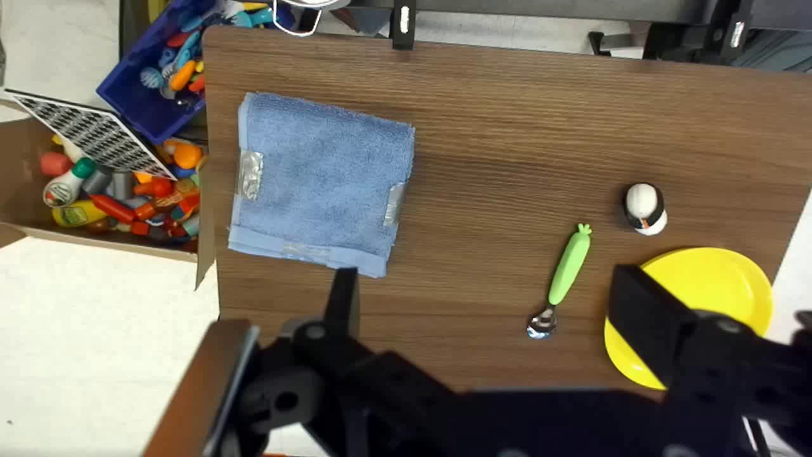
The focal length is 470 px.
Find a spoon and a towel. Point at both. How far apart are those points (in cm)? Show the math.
Spoon: pixel (568, 274), depth: about 51.1 cm
Towel: pixel (323, 185), depth: about 48.0 cm
Offset in the image plane: about 27.9 cm
Depth offset = 51.1 - 48.0 = 3.1 cm
Total distance = sqrt(offset in the image plane^2 + depth offset^2) = sqrt(27.9^2 + 3.1^2) = 28.1 cm
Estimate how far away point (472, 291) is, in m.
0.534
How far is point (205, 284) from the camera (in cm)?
128.3
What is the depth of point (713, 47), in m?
0.460
